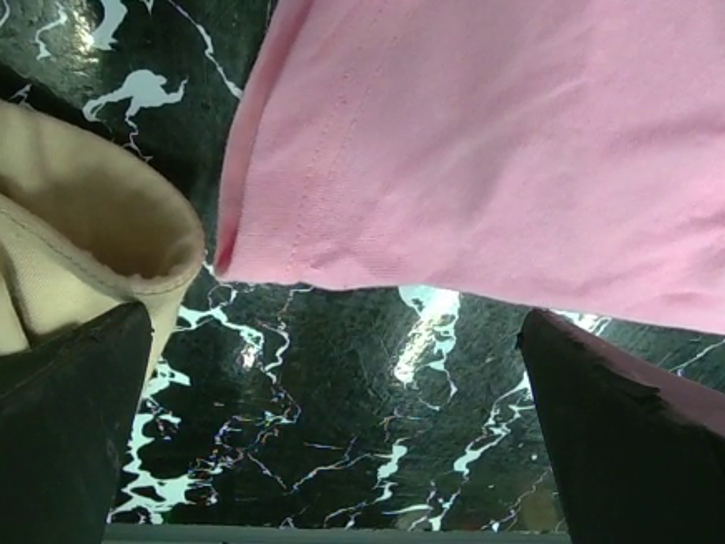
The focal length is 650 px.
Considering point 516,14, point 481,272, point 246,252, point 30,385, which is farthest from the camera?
point 481,272

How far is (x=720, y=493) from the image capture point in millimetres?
76

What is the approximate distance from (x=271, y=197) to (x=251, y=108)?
21 millimetres

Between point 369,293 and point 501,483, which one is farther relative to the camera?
point 501,483

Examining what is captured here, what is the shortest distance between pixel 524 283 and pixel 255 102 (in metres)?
0.100

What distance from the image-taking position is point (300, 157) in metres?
0.146

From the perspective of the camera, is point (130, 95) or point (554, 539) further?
point (554, 539)

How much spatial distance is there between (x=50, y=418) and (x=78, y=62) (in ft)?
0.240

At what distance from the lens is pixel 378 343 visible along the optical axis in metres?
0.214

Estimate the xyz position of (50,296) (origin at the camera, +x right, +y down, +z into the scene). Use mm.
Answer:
(-78, 6, 161)

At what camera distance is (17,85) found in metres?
0.132

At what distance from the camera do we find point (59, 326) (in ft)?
0.566

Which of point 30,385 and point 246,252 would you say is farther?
point 246,252

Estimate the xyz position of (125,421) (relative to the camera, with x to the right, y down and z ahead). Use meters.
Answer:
(-0.048, 0.030, 0.132)

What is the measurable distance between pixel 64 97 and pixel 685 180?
156mm

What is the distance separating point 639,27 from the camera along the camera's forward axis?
136 mm

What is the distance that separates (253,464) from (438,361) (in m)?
0.094

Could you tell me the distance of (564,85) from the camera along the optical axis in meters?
0.146

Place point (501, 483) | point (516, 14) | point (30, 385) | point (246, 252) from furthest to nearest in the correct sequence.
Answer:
1. point (501, 483)
2. point (246, 252)
3. point (516, 14)
4. point (30, 385)

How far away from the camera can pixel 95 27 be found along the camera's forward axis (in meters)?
0.125

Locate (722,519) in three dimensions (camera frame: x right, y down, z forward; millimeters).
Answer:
(41, 28, 76)

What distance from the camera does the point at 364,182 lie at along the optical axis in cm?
15.7

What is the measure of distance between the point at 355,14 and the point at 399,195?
0.051 meters
